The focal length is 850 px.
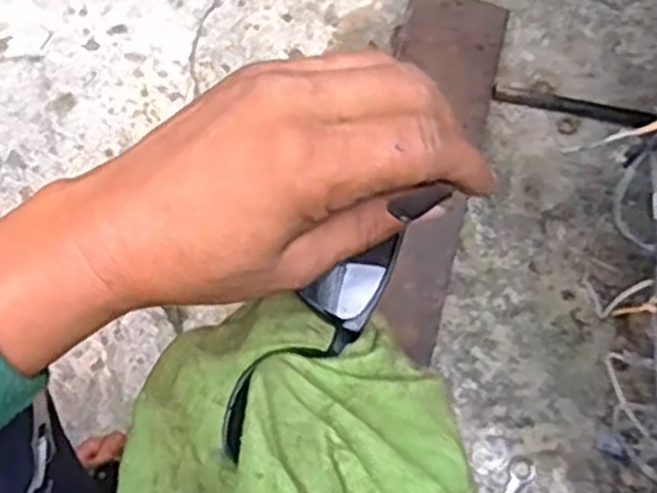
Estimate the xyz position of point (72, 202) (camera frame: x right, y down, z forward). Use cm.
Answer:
(-9.1, -1.6, 29.7)

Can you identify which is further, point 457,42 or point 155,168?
point 457,42

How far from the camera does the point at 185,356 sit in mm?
391

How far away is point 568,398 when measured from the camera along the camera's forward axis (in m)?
0.902

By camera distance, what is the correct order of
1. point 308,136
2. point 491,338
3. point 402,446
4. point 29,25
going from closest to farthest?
point 308,136 → point 402,446 → point 491,338 → point 29,25

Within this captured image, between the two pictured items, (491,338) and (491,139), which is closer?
(491,338)

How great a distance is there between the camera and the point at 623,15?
109.8 centimetres

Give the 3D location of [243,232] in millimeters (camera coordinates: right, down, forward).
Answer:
(-27, -5, 275)

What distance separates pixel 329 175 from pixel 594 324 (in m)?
0.724

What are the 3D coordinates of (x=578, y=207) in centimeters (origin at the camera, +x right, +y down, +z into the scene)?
(26.9, -4.5, 97.8)

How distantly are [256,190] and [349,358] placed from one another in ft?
0.400

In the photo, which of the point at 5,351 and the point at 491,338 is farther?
the point at 491,338

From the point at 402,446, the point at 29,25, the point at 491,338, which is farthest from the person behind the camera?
the point at 29,25

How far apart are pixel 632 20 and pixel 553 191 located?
28.2cm

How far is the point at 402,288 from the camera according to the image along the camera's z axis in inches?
33.06

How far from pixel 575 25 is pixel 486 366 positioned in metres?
0.457

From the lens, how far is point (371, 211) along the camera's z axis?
30.2 centimetres

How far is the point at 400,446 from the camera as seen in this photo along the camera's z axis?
36.2 cm

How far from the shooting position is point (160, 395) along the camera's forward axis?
1.263ft

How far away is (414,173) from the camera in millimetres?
280

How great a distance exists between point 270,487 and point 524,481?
59.0 cm

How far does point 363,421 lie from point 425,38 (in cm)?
66.6

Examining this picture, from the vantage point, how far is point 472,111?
92.9 centimetres
